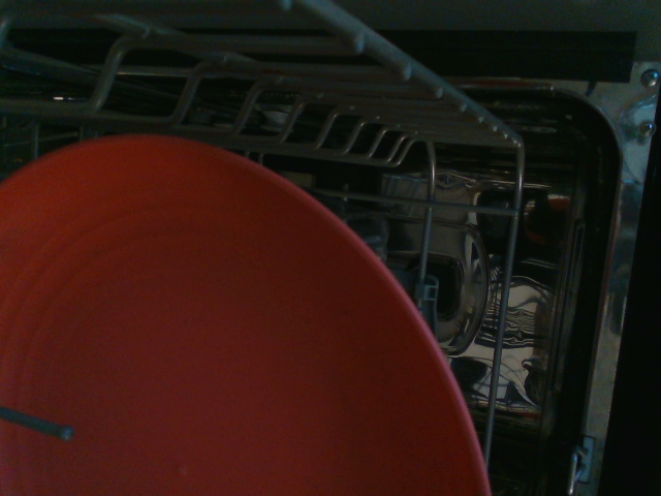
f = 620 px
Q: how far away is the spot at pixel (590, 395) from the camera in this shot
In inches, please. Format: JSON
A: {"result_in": 13.9}
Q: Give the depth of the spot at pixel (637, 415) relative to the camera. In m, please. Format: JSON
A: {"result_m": 0.351}
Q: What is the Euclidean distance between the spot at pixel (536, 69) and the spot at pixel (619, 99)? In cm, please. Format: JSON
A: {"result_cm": 4.6}
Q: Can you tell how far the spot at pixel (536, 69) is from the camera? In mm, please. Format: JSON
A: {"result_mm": 340}
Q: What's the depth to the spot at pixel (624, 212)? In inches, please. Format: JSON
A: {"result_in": 13.5}
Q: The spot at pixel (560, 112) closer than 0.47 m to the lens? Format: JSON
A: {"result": true}
